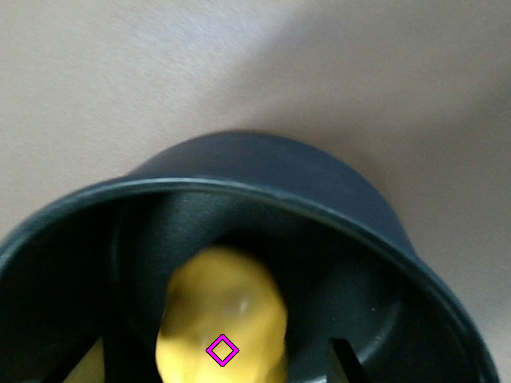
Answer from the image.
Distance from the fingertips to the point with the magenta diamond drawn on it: 1.6 centimetres.
